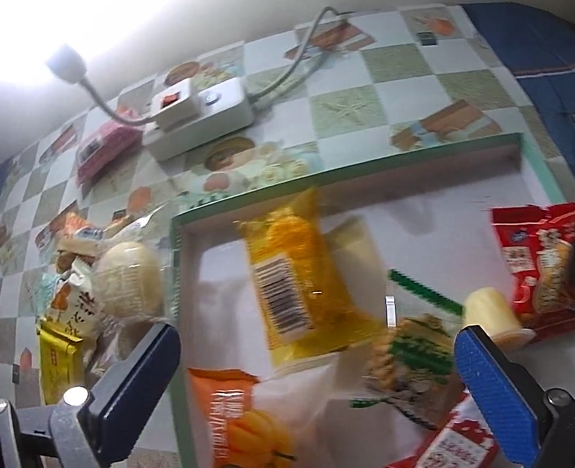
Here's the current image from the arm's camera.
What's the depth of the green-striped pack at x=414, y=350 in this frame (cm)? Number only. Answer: 16.4
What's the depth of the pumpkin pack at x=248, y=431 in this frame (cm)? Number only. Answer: 15.2
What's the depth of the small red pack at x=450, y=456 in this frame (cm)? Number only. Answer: 13.8
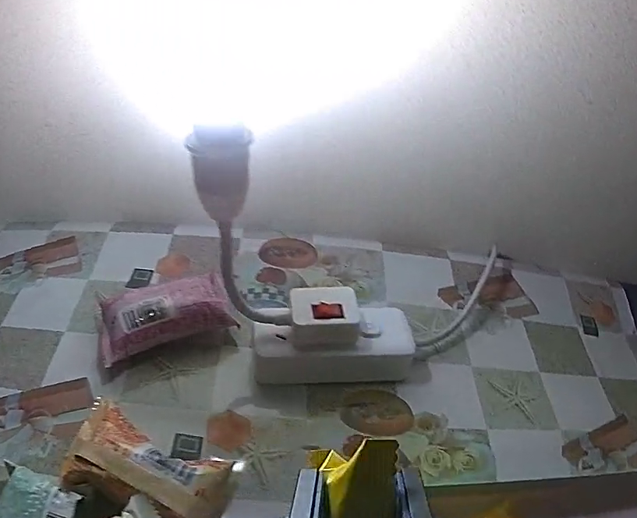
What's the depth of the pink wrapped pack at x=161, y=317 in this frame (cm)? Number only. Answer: 32.7
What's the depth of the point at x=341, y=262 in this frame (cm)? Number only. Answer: 43.6
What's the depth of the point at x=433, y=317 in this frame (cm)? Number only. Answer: 40.5
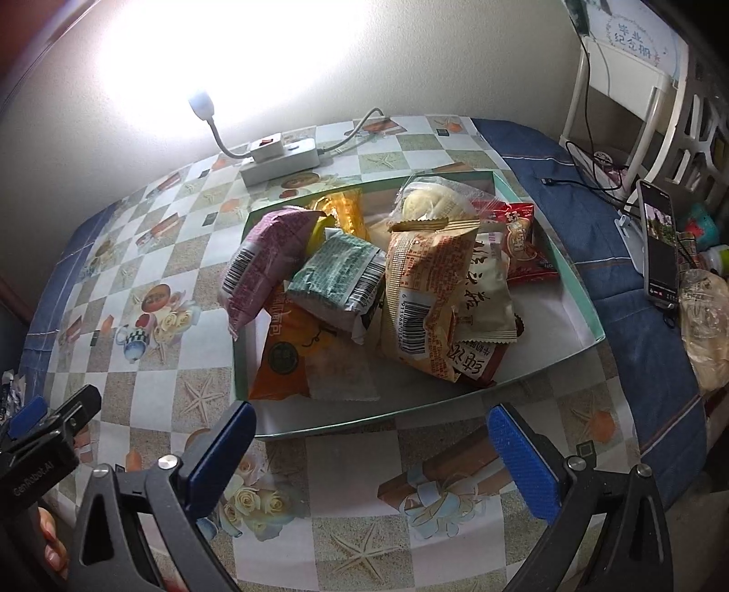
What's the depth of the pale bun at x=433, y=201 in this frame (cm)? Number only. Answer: 22.8
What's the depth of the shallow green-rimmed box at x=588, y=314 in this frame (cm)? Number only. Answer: 18.8
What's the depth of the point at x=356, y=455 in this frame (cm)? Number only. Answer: 18.1
